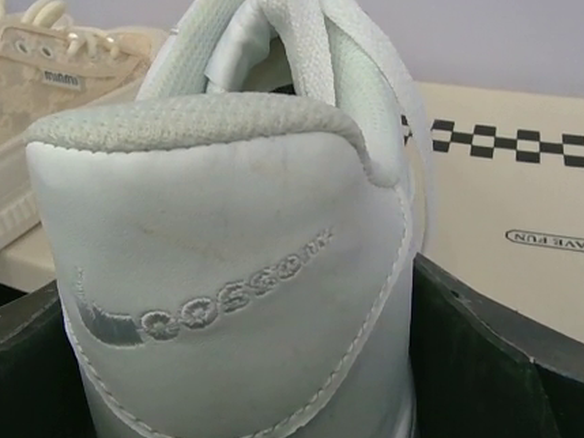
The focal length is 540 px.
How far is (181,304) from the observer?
0.076m

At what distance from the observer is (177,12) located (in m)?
0.421

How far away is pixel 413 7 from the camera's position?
35.7cm

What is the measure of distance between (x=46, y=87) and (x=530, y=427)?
0.804ft

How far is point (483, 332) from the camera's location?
0.091 m

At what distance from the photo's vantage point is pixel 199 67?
4.51 inches

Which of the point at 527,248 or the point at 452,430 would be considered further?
the point at 527,248

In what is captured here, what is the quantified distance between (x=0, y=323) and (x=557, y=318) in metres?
0.190

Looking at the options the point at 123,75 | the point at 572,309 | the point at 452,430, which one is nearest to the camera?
the point at 452,430

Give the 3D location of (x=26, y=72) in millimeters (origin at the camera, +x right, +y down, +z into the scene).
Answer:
(-123, -68, 238)

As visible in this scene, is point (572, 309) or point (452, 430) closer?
point (452, 430)

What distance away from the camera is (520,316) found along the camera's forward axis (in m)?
0.100

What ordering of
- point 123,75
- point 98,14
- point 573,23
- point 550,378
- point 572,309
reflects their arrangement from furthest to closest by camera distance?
point 98,14
point 573,23
point 123,75
point 572,309
point 550,378

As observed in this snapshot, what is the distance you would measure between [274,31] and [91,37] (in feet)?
0.667

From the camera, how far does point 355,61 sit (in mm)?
113

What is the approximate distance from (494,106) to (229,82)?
275mm

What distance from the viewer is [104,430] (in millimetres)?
93

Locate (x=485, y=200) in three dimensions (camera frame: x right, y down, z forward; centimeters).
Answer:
(9.6, -0.9, 26.8)

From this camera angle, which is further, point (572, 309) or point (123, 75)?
point (123, 75)

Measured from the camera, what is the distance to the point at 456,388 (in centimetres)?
10.3

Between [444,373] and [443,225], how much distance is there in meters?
0.153

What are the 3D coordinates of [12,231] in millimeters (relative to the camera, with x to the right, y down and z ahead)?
(-127, 6, 238)

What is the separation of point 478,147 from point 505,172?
27 millimetres
